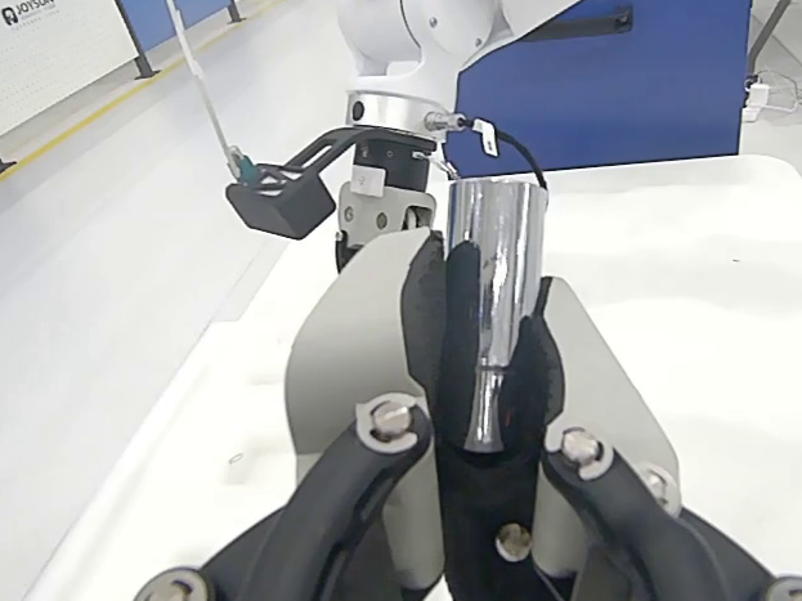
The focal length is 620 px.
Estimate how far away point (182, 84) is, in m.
3.816
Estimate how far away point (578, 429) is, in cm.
9.2
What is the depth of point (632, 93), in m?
0.772
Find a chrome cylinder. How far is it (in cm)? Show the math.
Location: (497, 216)
Edges: (486, 451), (499, 177)
Apparent size = √((499 − 486)² + (451 − 177)²) = 274 px
Actual size ≈ 5.4 cm
Distance = focal length × actual size ÷ apparent size = 620 × 5.4 ÷ 274 = 12.2 cm
